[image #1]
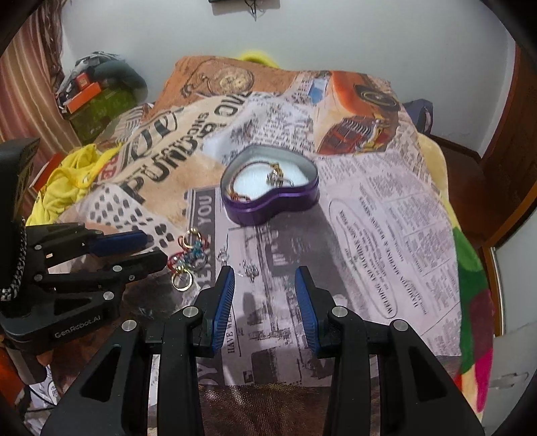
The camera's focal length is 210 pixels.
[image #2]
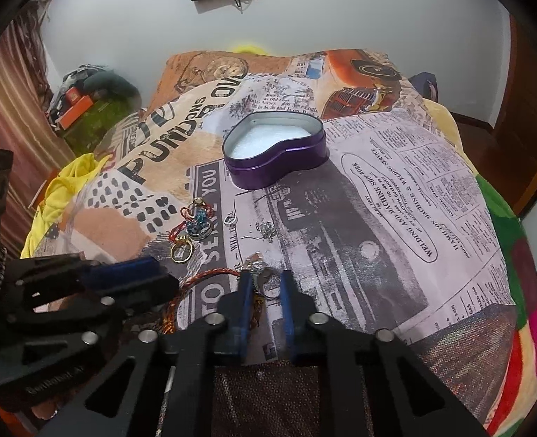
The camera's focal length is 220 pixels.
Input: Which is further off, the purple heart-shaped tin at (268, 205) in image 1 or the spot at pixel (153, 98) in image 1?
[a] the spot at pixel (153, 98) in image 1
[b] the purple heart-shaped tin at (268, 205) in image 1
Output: a
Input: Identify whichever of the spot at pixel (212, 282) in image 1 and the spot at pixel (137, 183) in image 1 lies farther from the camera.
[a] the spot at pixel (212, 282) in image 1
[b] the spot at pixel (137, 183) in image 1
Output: b
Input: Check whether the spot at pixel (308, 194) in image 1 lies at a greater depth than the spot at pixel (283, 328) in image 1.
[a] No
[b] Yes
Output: b
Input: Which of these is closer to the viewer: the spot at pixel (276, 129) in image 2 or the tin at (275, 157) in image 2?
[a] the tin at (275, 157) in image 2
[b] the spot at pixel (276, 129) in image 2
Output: a
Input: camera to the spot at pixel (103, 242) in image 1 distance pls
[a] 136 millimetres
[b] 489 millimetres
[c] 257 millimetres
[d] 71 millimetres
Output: a
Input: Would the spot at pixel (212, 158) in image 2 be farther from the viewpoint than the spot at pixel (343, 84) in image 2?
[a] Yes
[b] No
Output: b
